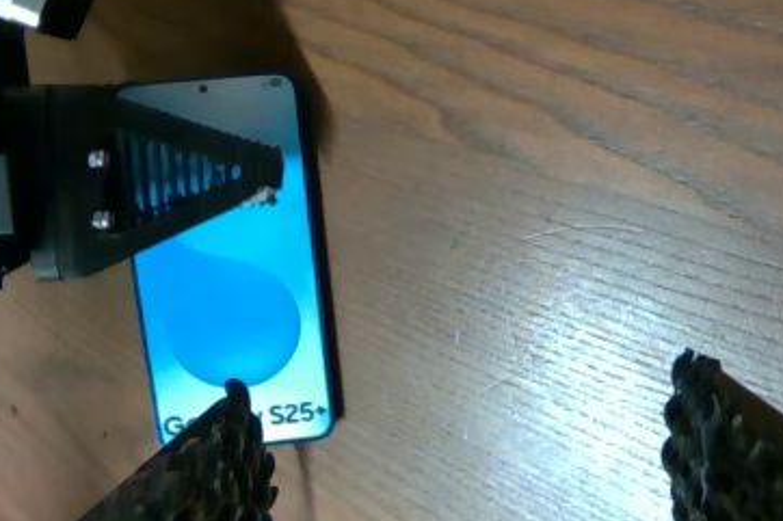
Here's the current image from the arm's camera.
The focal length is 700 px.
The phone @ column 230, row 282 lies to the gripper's left.
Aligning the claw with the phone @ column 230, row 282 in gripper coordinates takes 8.9 cm left and 8.5 cm down.
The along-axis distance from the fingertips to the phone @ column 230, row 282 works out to 17.4 cm.
